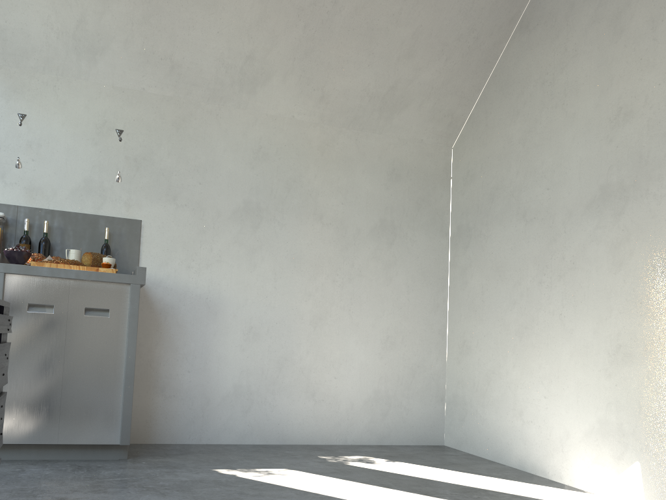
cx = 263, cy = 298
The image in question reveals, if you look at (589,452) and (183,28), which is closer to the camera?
(589,452)

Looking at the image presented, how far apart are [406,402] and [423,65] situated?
2468mm

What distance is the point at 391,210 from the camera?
4387 millimetres

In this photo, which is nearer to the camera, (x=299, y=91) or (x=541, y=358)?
(x=541, y=358)

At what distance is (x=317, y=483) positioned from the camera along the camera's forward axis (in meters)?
2.97

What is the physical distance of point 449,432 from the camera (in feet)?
14.3

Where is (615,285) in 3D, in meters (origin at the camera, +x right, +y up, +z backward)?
(1.91, 0.07, -3.07)

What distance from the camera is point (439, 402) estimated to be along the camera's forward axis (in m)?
4.42

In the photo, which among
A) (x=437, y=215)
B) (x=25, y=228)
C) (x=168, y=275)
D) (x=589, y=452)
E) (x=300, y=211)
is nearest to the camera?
(x=589, y=452)

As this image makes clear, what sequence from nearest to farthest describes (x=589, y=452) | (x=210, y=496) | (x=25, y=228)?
1. (x=210, y=496)
2. (x=589, y=452)
3. (x=25, y=228)

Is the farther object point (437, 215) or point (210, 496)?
point (437, 215)

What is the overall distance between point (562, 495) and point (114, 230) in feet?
10.0

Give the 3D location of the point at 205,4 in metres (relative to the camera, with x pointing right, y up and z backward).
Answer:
(-0.34, 1.83, -3.55)

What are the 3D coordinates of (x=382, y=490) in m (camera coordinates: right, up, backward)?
(0.60, -0.98, -2.90)

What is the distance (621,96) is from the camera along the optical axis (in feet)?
10.2

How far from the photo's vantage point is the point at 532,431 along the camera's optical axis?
356cm

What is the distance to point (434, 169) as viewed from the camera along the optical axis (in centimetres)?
452

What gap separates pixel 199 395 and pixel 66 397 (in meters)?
1.01

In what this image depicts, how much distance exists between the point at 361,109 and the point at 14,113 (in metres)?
2.40

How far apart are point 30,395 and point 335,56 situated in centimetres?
294

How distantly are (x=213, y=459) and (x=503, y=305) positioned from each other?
7.25 feet

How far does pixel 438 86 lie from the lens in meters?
4.18

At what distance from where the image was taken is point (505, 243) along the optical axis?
392 centimetres
